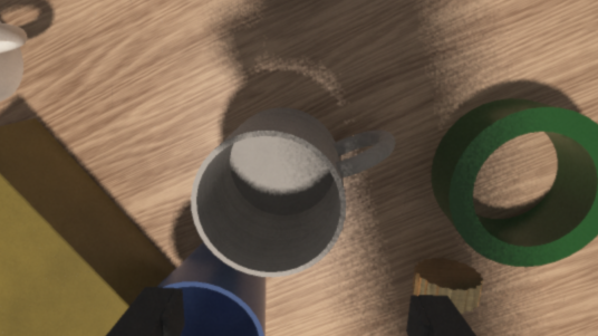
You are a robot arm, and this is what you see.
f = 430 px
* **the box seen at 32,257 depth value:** 28cm
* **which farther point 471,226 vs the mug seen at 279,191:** the mug seen at 279,191
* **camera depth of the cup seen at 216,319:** 32cm
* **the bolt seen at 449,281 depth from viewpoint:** 30cm
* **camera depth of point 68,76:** 31cm
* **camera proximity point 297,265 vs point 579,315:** point 297,265
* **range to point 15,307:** 29cm
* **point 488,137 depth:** 26cm
